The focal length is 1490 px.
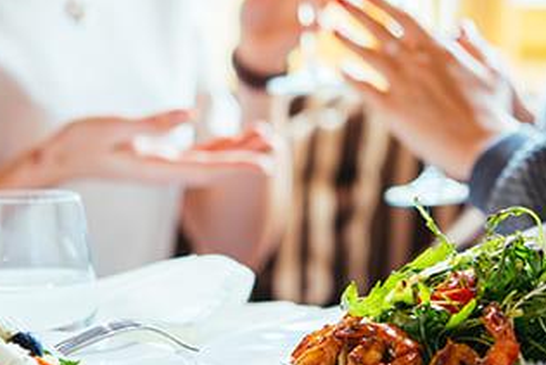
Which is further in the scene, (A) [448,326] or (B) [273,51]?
(B) [273,51]

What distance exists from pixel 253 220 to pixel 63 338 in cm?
114

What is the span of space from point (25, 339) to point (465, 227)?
173 centimetres

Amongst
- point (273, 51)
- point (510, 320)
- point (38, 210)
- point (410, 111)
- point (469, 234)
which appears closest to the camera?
point (510, 320)

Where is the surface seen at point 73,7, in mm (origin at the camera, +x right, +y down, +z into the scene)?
(-290, -253, 2148)

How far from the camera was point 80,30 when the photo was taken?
214 centimetres

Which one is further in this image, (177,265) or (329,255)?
(329,255)

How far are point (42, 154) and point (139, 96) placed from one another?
0.39 meters

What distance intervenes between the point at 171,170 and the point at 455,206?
95 centimetres

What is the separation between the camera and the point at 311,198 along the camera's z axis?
9.08 ft

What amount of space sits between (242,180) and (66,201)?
3.63ft

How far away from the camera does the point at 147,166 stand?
5.81 feet

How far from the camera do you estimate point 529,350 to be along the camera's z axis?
0.88 metres

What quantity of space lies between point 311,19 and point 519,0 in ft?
5.49

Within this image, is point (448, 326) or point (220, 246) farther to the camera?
point (220, 246)

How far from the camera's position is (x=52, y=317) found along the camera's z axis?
109cm

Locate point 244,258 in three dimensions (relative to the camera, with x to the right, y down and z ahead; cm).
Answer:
(-4, 11, 220)

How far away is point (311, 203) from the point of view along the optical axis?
277 centimetres

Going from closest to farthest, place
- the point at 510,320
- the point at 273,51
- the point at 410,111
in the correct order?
the point at 510,320 < the point at 410,111 < the point at 273,51

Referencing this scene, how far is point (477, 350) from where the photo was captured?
0.88m

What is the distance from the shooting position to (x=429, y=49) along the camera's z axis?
160cm

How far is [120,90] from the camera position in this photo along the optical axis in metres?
2.16

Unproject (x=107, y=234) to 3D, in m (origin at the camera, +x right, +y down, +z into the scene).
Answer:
(-0.24, 0.08, 2.15)
